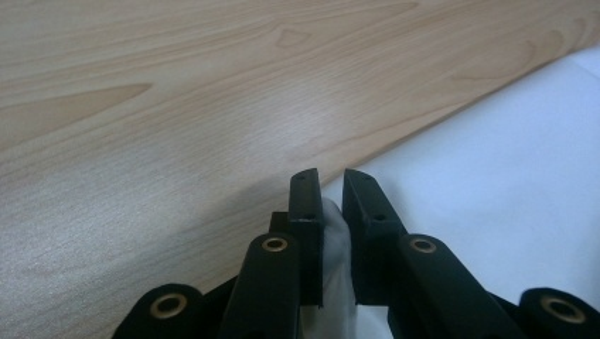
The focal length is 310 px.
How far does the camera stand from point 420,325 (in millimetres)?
53

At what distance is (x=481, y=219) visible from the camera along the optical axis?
12.6 centimetres

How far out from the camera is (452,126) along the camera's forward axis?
0.525ft

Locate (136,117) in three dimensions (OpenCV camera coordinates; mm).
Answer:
(-62, -20, 116)

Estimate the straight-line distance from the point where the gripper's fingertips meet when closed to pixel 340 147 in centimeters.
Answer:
3.0

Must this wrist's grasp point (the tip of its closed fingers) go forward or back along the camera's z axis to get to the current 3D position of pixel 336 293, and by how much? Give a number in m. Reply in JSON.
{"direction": "back", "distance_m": 0.032}

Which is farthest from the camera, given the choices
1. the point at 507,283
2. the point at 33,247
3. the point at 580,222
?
the point at 580,222

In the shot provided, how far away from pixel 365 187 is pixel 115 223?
0.08 m

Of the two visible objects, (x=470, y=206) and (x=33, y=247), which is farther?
(x=470, y=206)

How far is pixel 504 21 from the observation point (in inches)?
8.80

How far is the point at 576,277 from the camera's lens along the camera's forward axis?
0.13 m

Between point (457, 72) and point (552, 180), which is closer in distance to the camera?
point (552, 180)

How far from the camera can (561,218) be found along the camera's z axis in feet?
0.48

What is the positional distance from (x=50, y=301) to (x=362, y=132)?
5.03 inches

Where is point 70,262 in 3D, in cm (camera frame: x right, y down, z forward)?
(-6.9, 2.8, 9.2)

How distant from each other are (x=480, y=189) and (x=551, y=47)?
0.17m

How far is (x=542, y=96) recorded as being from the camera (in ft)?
0.62

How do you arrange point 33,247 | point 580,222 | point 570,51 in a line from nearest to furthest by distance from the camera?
point 33,247
point 580,222
point 570,51

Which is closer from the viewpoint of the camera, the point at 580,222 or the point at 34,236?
the point at 34,236

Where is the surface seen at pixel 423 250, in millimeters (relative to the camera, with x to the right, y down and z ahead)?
(27, 17, 66)

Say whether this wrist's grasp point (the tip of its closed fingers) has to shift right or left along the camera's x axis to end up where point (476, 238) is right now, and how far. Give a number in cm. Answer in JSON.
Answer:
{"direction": "right", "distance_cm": 5.9}

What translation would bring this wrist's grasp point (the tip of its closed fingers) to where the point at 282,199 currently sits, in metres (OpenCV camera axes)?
(-0.016, 0.004, 0.005)

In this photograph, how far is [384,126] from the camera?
0.15m

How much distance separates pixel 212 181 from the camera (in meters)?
0.11

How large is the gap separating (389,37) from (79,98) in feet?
0.52

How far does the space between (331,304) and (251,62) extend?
0.11 metres

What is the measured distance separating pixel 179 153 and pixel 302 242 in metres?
0.07
